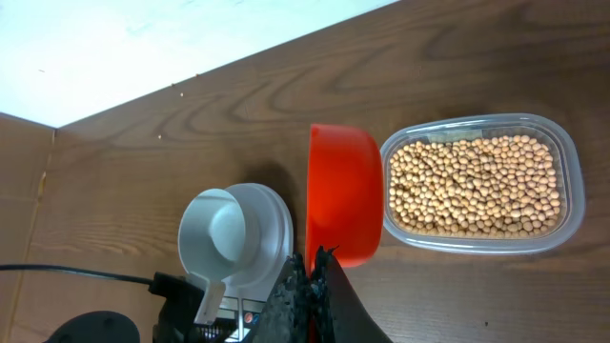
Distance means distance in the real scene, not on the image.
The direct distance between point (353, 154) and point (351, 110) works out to 13.1 inches.
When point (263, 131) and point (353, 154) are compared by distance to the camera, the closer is point (353, 154).
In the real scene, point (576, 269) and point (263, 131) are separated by 16.2 inches, point to point.
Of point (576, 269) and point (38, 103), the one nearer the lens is point (576, 269).
